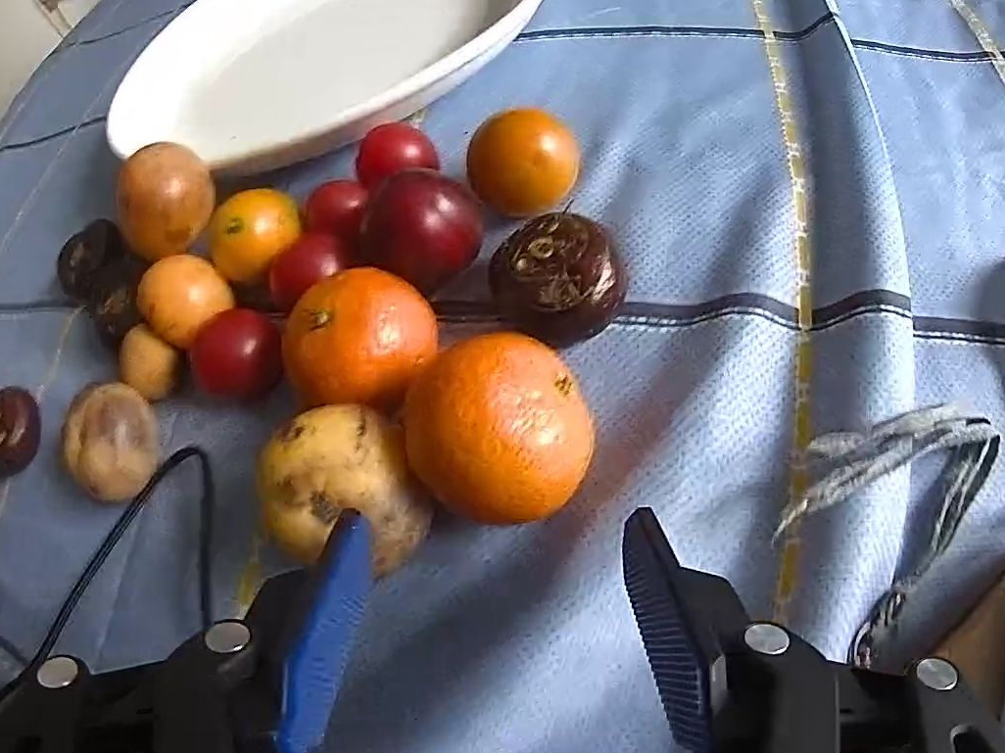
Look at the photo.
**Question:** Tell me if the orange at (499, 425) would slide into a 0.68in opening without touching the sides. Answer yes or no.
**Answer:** no

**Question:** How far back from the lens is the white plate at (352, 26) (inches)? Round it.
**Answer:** That's 12in.

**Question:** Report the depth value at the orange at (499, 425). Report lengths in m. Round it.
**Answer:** It's about 0.13m away.

